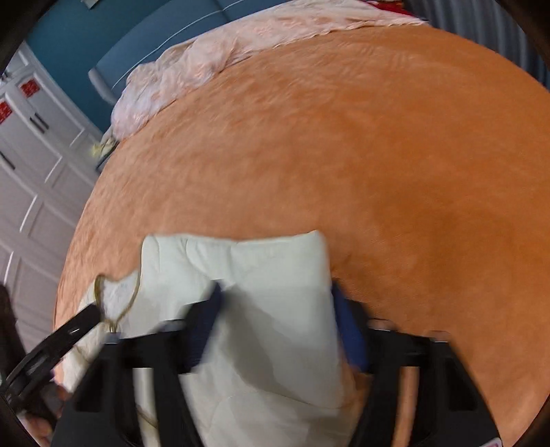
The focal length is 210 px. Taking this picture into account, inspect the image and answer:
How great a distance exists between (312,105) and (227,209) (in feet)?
0.604

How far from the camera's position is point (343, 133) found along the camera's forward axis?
200 millimetres

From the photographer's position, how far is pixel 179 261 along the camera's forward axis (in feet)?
0.554

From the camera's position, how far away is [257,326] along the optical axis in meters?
0.121

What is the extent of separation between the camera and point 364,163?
0.170 m

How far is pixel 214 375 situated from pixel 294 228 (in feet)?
0.415

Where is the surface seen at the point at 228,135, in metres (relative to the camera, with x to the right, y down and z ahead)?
(-0.071, -0.143, 0.292)

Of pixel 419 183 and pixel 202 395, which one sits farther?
pixel 419 183

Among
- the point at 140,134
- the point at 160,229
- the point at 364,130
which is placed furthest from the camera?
the point at 140,134

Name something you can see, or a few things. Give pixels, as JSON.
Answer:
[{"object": "blue headboard", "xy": [144, 37]}]

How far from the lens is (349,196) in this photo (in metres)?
0.159

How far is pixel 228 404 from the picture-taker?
106 mm

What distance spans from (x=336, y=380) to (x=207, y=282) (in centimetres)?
10.8

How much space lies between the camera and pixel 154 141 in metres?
0.486

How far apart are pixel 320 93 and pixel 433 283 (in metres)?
0.288

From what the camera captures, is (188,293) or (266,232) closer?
(188,293)

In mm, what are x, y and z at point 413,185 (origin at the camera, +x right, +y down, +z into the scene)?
(109, -36, 140)

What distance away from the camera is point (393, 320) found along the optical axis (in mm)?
104
